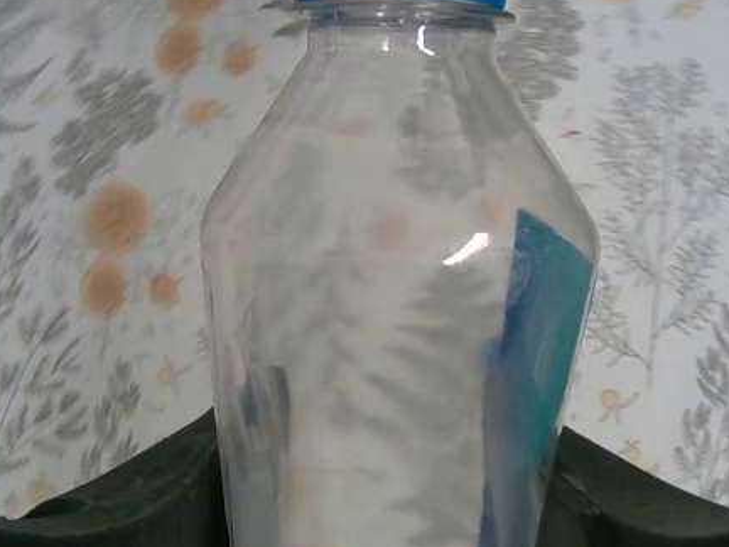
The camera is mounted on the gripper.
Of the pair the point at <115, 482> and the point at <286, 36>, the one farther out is the point at <286, 36>.
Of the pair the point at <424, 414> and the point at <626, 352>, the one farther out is the point at <626, 352>.
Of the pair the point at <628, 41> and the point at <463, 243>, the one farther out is the point at <628, 41>.
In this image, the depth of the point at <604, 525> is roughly 0.066 metres.
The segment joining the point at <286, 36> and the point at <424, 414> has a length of 0.347 metres.
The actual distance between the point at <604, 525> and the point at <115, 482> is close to 0.060 metres.
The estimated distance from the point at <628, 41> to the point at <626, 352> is 0.162 metres.
